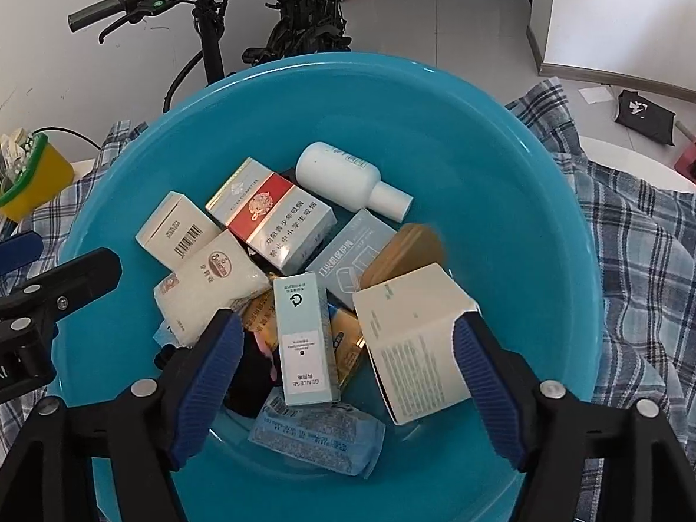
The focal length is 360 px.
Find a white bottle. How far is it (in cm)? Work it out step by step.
Position in the image: (328, 171)
Opposite edges: (299, 158), (407, 210)
Span in the image = √((407 - 299)² + (210 - 158)²) = 120 px
True span ≈ 9.0 cm
Distance from the camera = focal length · true span / span in the image = 360 · 9.0 / 120 = 27.0 cm
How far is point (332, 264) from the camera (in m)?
0.253
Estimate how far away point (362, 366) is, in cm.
23.1
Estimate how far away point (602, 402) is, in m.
0.158
